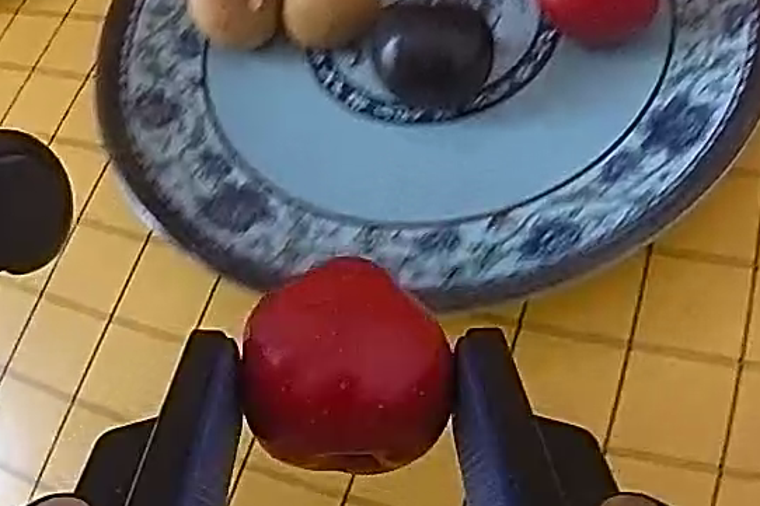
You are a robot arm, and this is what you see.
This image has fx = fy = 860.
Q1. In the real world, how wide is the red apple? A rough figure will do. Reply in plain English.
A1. About 3 centimeters across.

